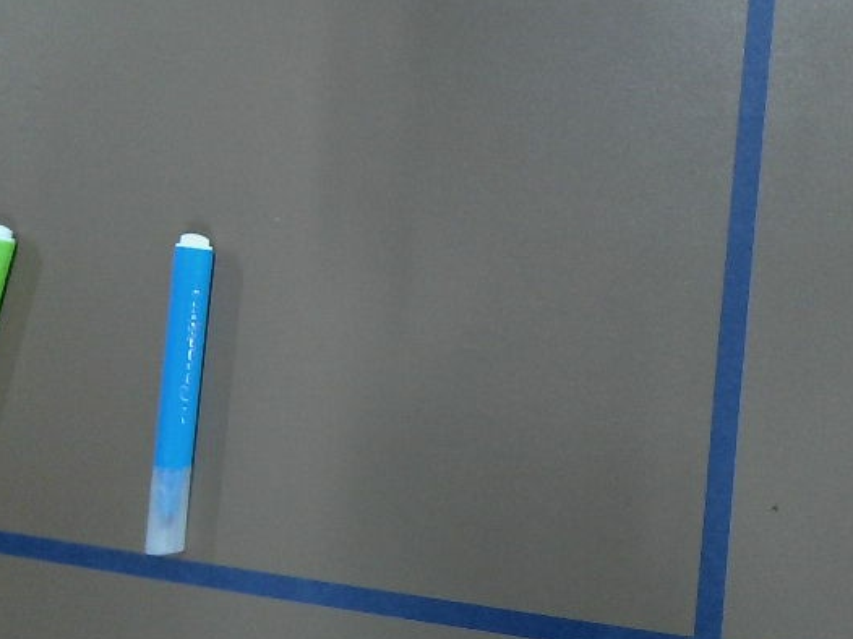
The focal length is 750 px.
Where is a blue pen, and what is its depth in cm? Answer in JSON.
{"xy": [195, 255], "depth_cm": 31.7}
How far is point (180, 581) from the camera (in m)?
0.318
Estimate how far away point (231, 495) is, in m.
0.318
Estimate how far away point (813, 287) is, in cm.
28.8
